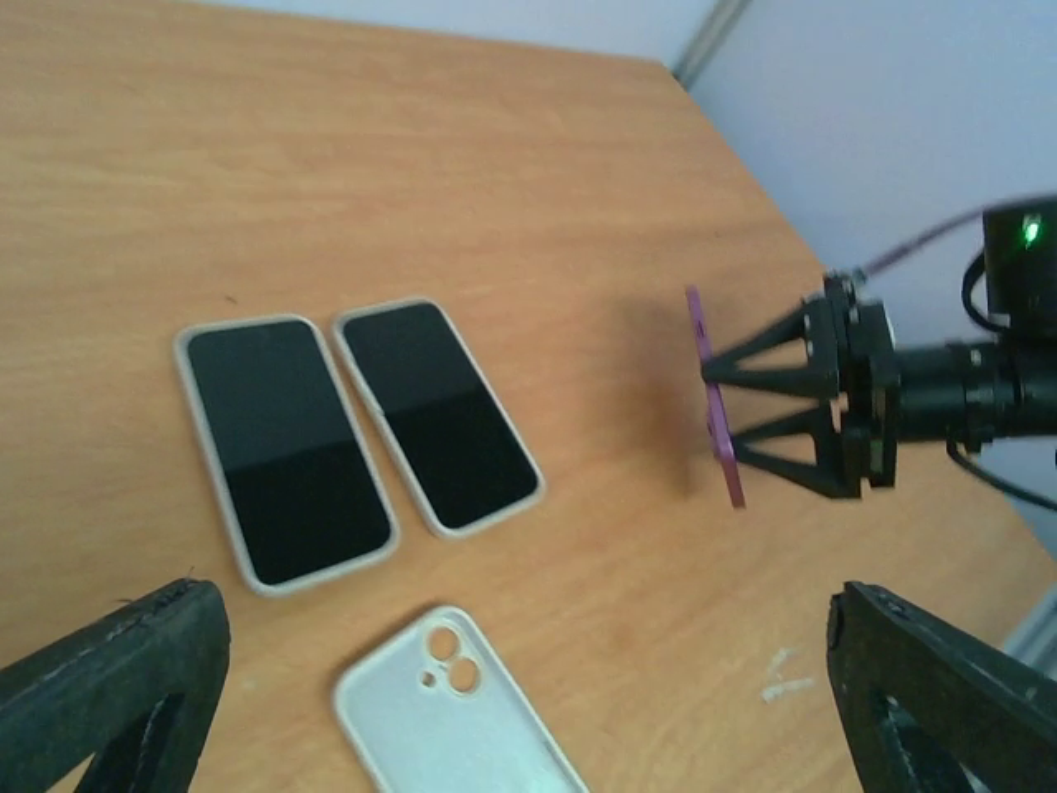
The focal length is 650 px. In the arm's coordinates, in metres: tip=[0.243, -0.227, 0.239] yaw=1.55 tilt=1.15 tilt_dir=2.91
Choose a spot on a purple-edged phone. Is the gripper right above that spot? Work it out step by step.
Purple-edged phone: at (715, 397)
Going straight down, the gripper lands at: (290, 781)
Gap right in the picture ~ 0.191 m
Gap up in the picture ~ 0.204 m
Picture right, in the arm's axes = (cos(yaw), sin(yaw)) = (cos(1.55), sin(1.55)) = (0.021, 1.000)
Picture up, in the arm's axes = (-sin(yaw), cos(yaw)) = (-1.000, 0.021)
Move = gap right * picture right + gap up * picture up = 0.191 * (0.021, 1.000) + 0.204 * (-1.000, 0.021) = (-0.200, 0.195) m
Goal = tip + move = (0.243, -0.227) + (-0.200, 0.195) = (0.043, -0.032) m
Length of the move = sqrt((-0.200)**2 + 0.195**2) = 0.279 m
Lined up (within 0.02 m)? 0.279 >= 0.02, so no
